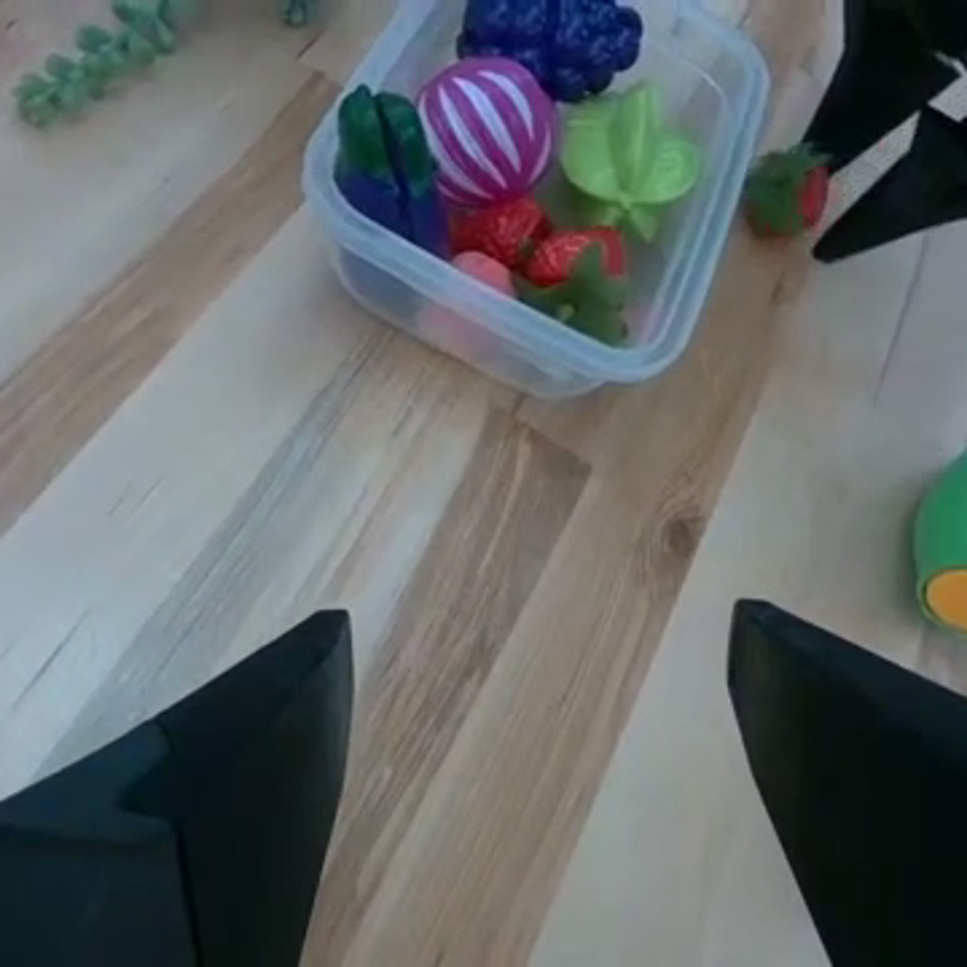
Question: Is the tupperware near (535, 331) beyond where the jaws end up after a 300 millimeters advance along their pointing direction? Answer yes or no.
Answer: no

